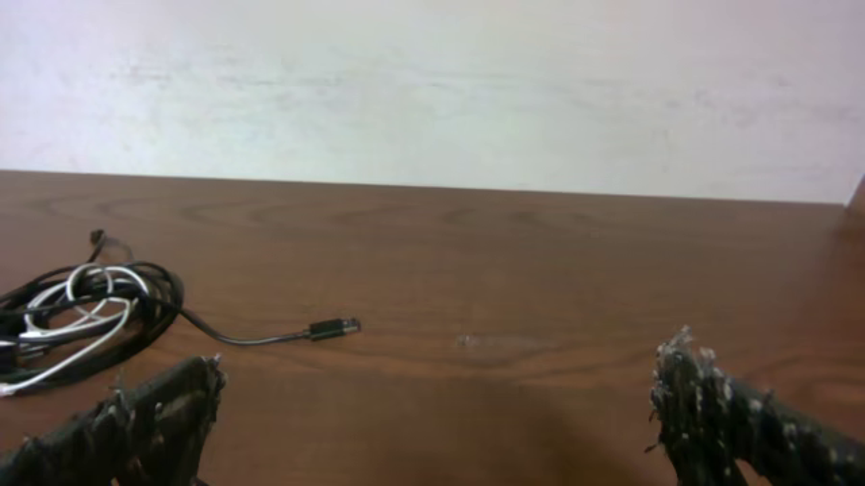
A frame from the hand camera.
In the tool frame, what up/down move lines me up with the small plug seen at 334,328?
5.9 in down.

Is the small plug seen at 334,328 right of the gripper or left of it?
Left.

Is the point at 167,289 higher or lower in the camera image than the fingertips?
Higher.

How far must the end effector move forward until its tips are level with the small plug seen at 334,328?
Approx. 9.3 in.

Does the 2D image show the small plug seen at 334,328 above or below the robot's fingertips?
Above.

